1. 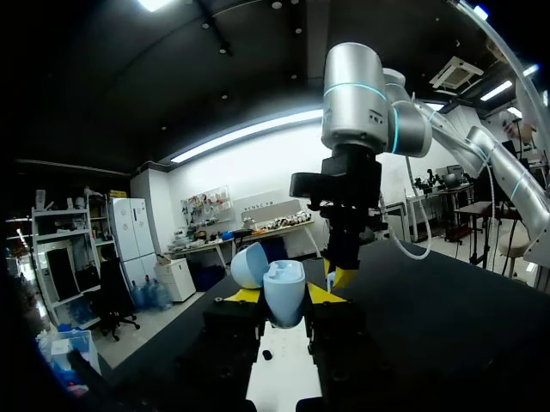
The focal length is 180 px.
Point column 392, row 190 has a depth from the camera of 9 feet.
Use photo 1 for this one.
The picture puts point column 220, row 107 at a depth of 9 feet.
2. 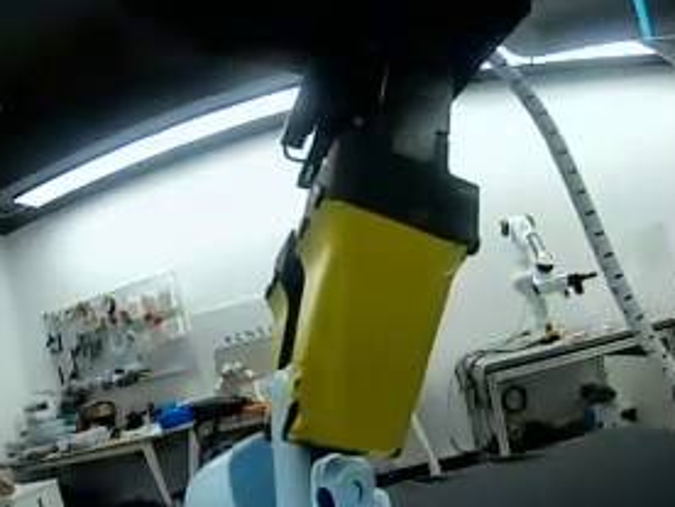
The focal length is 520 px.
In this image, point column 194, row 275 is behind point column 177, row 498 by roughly 2 feet.
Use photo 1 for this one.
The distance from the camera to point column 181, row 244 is 10 feet.
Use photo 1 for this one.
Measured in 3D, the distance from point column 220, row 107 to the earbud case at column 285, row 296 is 12 feet.
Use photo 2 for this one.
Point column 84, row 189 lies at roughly 12 feet from the camera.
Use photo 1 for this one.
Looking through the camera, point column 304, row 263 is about 2 feet away.
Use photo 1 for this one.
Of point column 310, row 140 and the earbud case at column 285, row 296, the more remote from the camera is point column 310, row 140.
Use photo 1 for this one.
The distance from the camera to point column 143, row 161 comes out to 9 feet.
